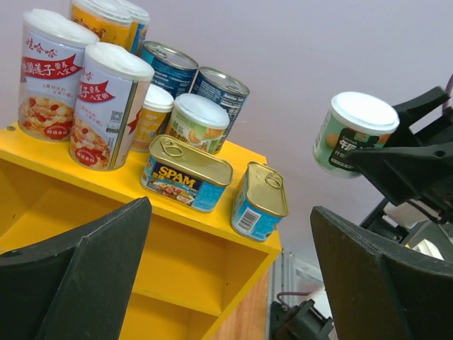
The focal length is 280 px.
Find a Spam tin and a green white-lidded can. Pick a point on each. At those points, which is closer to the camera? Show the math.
Spam tin: pixel (181, 173), depth ≈ 30.4 cm
Green white-lidded can: pixel (359, 122), depth ≈ 25.9 cm
Comparison: 25.9 < 30.4
Answer: green white-lidded can
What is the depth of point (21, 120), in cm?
30.2
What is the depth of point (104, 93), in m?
0.262
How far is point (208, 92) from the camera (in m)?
0.395
